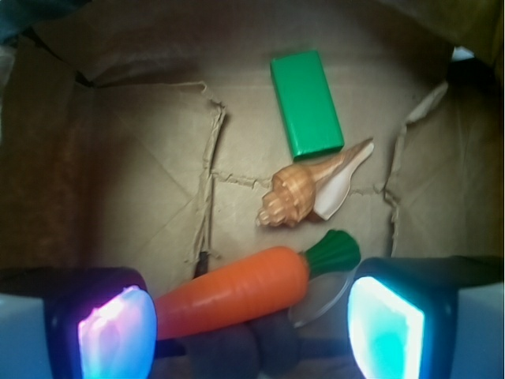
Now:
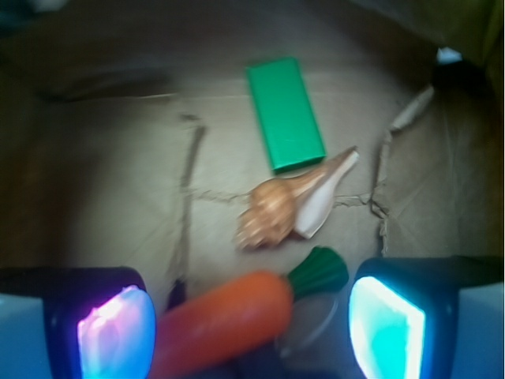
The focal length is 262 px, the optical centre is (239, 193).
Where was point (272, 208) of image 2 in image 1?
[293, 190]
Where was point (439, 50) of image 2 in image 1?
[455, 47]
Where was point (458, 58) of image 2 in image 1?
[471, 55]
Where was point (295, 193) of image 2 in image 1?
[315, 177]
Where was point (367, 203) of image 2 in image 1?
[380, 192]
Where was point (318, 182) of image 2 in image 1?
[336, 169]
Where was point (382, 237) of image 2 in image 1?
[393, 223]
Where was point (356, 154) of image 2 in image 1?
[372, 145]
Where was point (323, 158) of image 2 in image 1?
[341, 147]
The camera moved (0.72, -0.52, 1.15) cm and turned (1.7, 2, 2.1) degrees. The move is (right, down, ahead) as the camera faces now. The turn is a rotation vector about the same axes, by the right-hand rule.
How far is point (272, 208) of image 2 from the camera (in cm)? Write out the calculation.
Match in image 1: (293, 190)
Lens distortion: small
With the camera's turn undone = (293, 190) rotated by (-1.7, -2, -2.1) degrees = (284, 196)
Disparity in x = 284 - 272 = 12 px
Pixels from centre = 284 - 239 = 45 px
Depth = (focal length * move right - pixels from centre * move ahead) / disparity = (262 * 0.72 - 45 * 1.15) / 12 = (188.64 - 51.75) / 12 = 136.89 / 12 = 11.4 cm
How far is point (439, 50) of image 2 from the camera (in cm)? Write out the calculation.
Match in image 1: (455, 47)
Lens distortion: too large to triangulate
Estimated depth ≈ 13.7 cm
